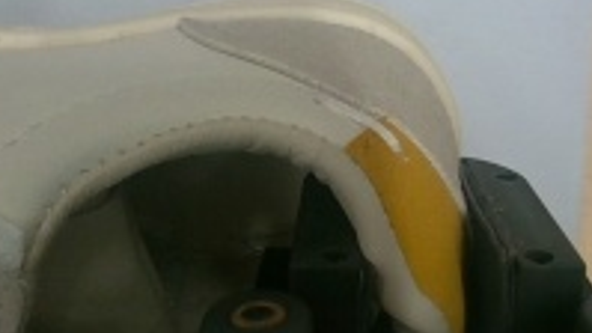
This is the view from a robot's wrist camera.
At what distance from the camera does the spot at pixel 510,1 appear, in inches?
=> 6.2 inches
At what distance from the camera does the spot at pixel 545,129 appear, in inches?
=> 6.3 inches
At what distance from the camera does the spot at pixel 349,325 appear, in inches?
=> 3.0 inches
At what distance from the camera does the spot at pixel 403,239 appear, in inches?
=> 3.3 inches
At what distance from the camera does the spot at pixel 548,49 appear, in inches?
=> 6.2 inches
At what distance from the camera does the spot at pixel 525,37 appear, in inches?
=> 6.2 inches
